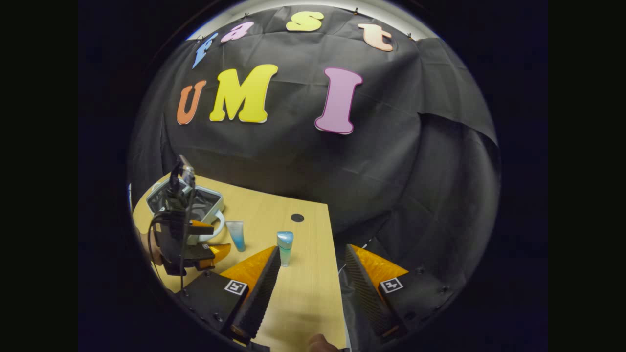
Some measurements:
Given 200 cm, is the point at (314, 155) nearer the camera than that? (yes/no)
yes
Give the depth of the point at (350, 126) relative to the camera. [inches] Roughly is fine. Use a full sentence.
Along the camera's viewing axis, the point at (350, 126) is 24 in out.
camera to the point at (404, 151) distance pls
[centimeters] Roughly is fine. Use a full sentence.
The z-distance from the camera to the point at (404, 151) is 67 cm.
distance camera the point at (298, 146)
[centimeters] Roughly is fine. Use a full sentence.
The point at (298, 146) appears at a camera distance of 66 cm.
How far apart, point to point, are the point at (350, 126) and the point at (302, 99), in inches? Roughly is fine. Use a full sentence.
The Euclidean distance from the point at (350, 126) to the point at (302, 99) measures 9 in.
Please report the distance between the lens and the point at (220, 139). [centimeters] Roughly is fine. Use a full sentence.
The camera is separated from the point at (220, 139) by 65 cm.
